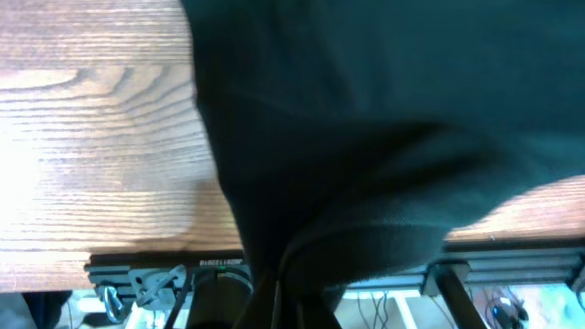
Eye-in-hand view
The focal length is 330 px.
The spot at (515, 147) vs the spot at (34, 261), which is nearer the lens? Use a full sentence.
Measured from the camera, the closer of the spot at (515, 147) and the spot at (34, 261) is the spot at (515, 147).
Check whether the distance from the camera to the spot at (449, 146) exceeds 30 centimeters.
No
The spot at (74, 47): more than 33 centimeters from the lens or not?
No
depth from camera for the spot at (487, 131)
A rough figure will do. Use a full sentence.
In camera coordinates, the spot at (487, 131) has a depth of 24 centimeters.
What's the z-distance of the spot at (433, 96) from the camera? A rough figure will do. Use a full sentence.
Judging by eye, the spot at (433, 96) is 23 centimeters from the camera.
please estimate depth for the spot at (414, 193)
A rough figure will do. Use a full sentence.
From where the picture was taken, the spot at (414, 193) is about 24 centimeters away.
